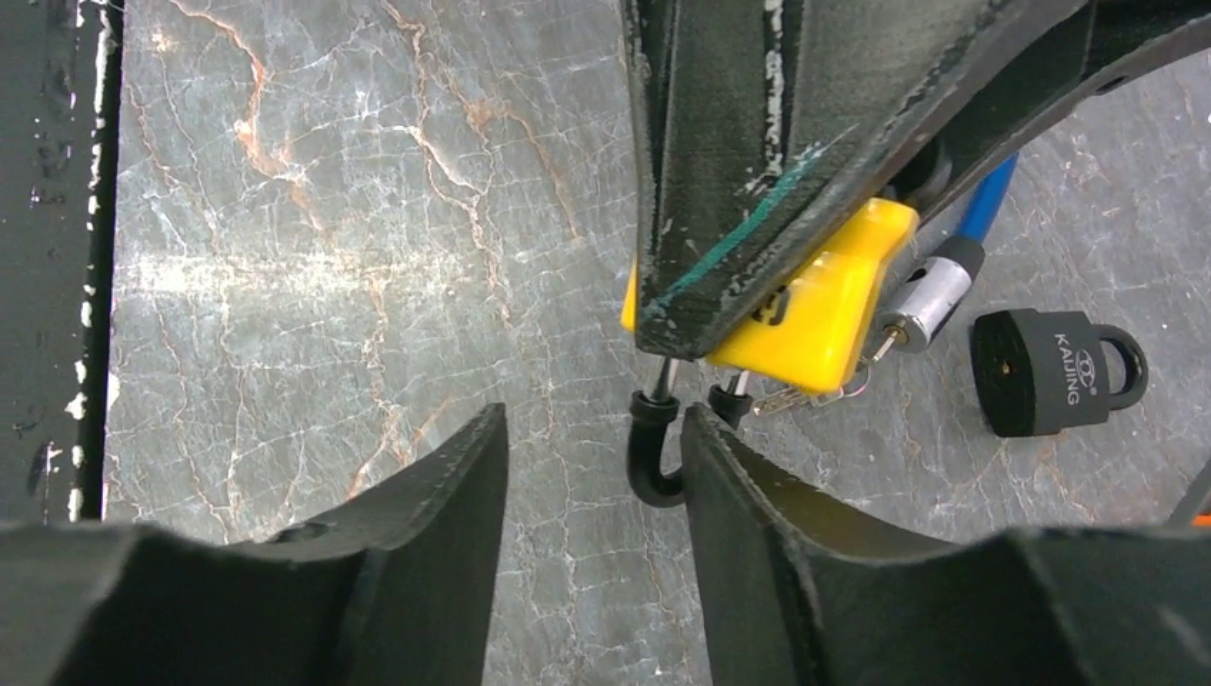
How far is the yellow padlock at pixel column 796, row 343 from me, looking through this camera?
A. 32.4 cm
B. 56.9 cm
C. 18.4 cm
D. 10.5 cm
D
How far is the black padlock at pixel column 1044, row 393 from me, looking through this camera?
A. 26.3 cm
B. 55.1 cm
A
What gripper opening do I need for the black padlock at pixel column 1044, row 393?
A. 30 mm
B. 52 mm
B
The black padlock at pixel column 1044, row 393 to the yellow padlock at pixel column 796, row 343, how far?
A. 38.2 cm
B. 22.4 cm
B
